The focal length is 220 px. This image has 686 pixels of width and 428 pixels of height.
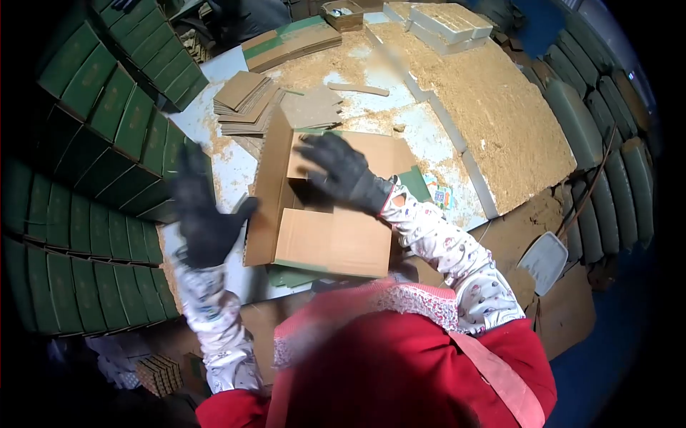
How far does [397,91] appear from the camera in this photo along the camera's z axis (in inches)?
28.60

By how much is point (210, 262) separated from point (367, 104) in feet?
2.340

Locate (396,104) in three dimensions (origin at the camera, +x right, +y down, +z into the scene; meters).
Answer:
(0.216, -0.373, 0.713)

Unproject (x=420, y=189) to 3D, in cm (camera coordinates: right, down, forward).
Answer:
(22.2, -4.8, 55.2)

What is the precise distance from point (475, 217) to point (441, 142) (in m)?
0.283

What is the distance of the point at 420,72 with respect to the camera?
0.663 m

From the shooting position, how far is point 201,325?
22.3 cm

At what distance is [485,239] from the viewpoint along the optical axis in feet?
4.516

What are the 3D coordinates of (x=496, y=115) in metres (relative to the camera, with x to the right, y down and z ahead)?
(0.612, -0.355, 0.619)

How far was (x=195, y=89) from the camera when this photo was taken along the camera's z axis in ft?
2.505

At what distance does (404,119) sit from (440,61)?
1.178 ft

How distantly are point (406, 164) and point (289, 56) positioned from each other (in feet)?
2.266

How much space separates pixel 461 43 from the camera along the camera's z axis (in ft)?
2.112

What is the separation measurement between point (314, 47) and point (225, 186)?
692mm

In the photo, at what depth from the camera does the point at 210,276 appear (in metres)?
0.207

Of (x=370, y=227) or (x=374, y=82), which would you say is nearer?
(x=370, y=227)

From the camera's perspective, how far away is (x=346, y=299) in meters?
0.303

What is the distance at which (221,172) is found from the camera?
2.297 feet

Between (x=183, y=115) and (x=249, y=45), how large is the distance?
46.3 cm
